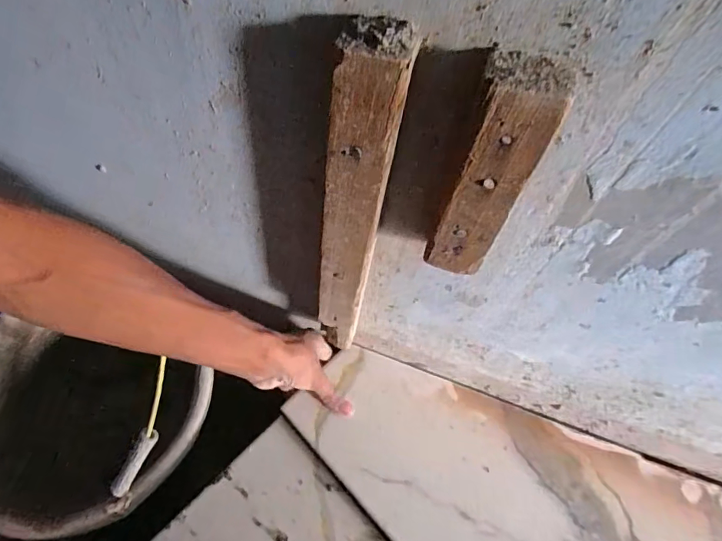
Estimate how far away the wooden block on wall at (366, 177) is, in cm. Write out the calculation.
Edge pixels: (404, 19), (330, 343)
Physical span ≈ 24.8 cm
Apparent span = √((404 − 330)² + (343 − 19)²) = 332 px
Focal length ≈ 450 px
Distance from the camera = focal length × physical span ÷ apparent span = 450 × 24.8 ÷ 332 = 33.6 cm
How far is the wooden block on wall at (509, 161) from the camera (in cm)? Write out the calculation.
Edge pixels: (537, 54), (465, 275)
Physical span ≈ 12.9 cm
Apparent span = √((537 − 465)² + (275 − 54)²) = 232 px
Distance from the camera = focal length × physical span ÷ apparent span = 450 × 12.9 ÷ 232 = 25.0 cm
